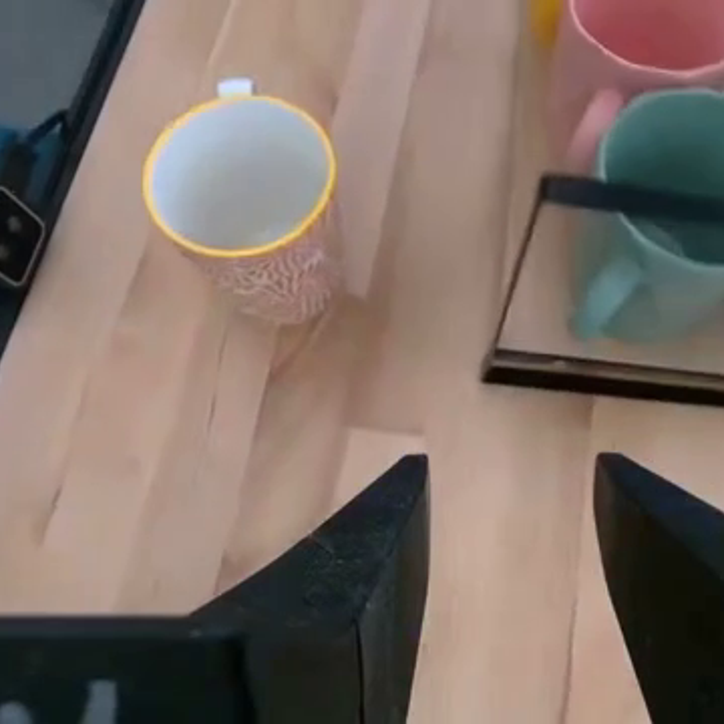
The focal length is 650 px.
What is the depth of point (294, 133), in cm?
30.7
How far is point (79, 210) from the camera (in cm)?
39.5
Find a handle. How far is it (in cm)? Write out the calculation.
Position in the image: (616, 280)
Opposite edges: (576, 335), (631, 260)
Apparent span = √((631 − 576)² + (335 − 260)²) = 93 px
Real span ≈ 3.7 cm
Depth = focal length × real span ÷ apparent span = 650 × 3.7 ÷ 93 = 25.9 cm
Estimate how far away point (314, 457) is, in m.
0.356
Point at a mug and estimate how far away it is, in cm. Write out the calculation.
Position in the image: (242, 163)
Opposite edges: (199, 265), (327, 137)
Apparent span = √((327 − 199)² + (265 − 137)²) = 181 px
Real span ≈ 8.2 cm
Depth = focal length × real span ÷ apparent span = 650 × 8.2 ÷ 181 = 29.4 cm
